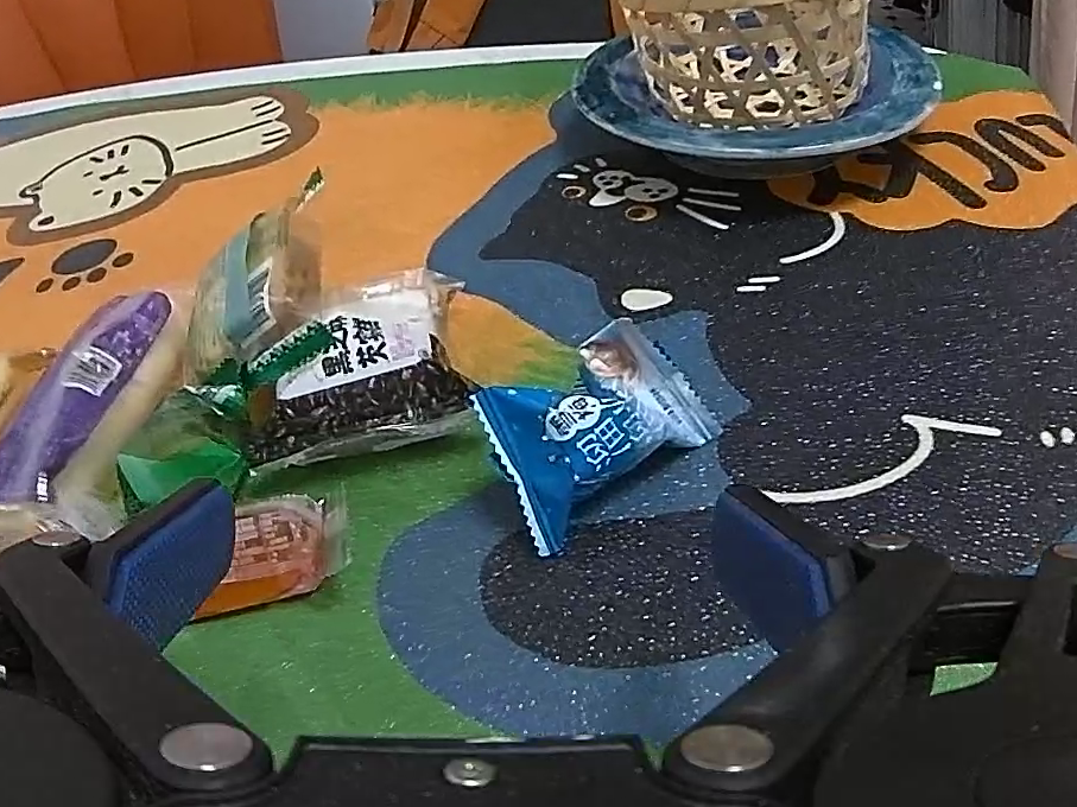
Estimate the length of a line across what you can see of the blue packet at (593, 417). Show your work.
Real size ≈ 5.3 cm
Opposite edges: (510, 479), (670, 361)
Size in pixels = √((670 - 510)² + (479 - 361)²) = 199 px
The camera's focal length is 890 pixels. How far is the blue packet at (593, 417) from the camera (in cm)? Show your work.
Distance = focal length · real size / size in pixels = 890 · 5.3 / 199 = 23.7 cm
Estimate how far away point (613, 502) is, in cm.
22.9
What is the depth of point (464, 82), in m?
0.493
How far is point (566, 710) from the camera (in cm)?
18.1
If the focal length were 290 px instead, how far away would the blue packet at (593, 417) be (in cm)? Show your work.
Distance = focal length · real size / size in pixels = 290 · 5.3 / 199 = 7.7 cm
